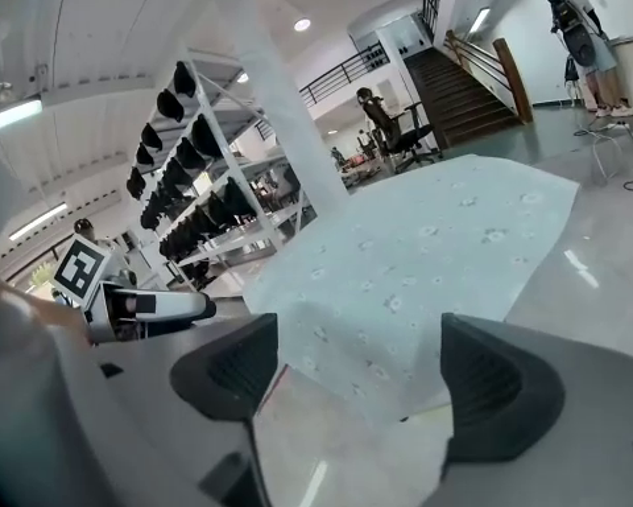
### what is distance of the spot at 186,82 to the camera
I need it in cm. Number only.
85.5

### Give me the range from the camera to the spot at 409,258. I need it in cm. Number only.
19.9

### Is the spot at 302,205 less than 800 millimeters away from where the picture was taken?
No

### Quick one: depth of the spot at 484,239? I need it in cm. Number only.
15.0

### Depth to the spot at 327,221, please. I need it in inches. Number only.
19.9

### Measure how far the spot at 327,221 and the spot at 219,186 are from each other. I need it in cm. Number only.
102.8

